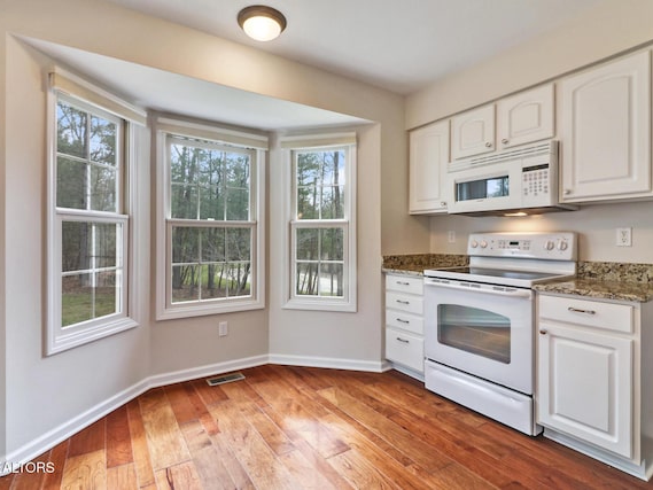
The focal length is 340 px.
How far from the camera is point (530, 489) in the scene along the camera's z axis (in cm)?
160

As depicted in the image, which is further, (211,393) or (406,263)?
(406,263)

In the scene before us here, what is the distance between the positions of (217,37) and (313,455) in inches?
99.8

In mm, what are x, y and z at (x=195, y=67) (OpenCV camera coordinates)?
(-806, -1093, 2099)

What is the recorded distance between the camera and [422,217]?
129 inches

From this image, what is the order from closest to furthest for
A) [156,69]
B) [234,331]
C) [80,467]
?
1. [80,467]
2. [156,69]
3. [234,331]

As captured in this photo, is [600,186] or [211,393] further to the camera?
[211,393]

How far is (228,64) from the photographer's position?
222 centimetres

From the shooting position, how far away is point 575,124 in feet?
6.88

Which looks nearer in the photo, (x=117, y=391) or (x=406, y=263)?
(x=117, y=391)

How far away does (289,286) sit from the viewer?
10.3ft

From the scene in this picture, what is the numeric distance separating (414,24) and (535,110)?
96cm

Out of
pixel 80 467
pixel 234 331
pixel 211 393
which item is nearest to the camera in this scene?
pixel 80 467

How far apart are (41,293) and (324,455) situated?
1.75 metres

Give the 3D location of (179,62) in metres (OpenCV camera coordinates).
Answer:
(-0.88, -1.10, 2.05)

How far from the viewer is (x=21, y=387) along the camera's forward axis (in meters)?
1.71

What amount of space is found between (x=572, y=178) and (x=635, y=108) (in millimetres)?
434

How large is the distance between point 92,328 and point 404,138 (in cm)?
285

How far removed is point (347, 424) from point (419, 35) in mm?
2496

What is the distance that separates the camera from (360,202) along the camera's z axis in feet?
9.91

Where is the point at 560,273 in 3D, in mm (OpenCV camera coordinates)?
(1571, 193, 2360)

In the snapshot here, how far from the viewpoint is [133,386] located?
2455 millimetres

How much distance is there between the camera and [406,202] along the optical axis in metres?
3.15
